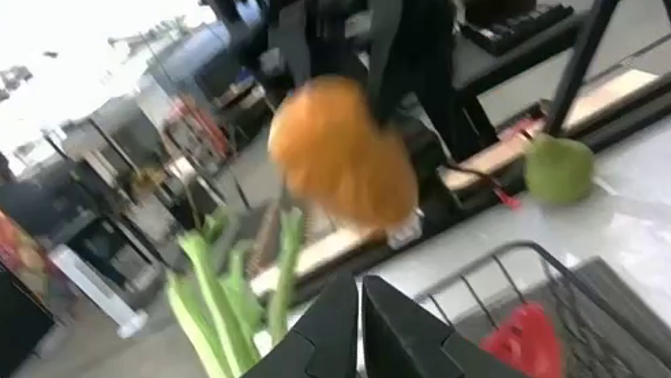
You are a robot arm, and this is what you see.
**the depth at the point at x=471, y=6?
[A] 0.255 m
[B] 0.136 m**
A

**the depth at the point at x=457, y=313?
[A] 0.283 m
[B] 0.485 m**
B

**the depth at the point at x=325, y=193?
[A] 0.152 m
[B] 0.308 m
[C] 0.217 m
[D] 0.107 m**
C

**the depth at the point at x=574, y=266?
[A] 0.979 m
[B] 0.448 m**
B

